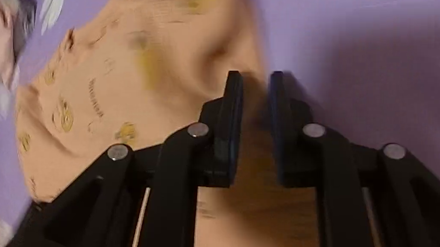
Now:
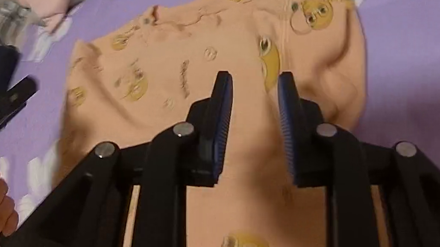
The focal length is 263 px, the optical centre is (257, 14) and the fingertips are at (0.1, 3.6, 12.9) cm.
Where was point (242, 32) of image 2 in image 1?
[129, 35]
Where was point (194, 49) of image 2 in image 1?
[100, 64]
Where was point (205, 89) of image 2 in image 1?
[115, 103]
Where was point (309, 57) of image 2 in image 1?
[191, 47]
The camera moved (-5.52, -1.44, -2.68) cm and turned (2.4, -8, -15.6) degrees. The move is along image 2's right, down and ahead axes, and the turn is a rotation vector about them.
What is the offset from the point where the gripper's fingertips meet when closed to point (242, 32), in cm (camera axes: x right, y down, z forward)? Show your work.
Match in image 1: (129, 35)
Lens distortion: too large to triangulate
Depth ≈ 21.8 cm
Right of the camera = (x - centre x) * depth / focal length = (242 - 257) * 21.8 / 263 = -1.2 cm
Down from the camera = (y - centre y) * depth / focal length = (32 - 14) * 21.8 / 263 = 1.5 cm
From the fingertips = (right, down, depth) - fingertips = (-1.2, 1.5, 21.8) - (0.1, 3.6, 12.9) = (-1.3, -2.1, 8.9) cm
Between the fingers? no
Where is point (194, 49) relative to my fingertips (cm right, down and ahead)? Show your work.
Match in image 1: (100, 64)
Lens distortion: too large to triangulate
Depth ≈ 23.2 cm
Right of the camera ≈ -5.7 cm
Down from the camera ≈ 3.2 cm
From the fingertips = (right, down, depth) - fingertips = (-5.7, 3.2, 23.2) - (0.1, 3.6, 12.9) = (-5.8, -0.4, 10.3) cm
Between the fingers? no
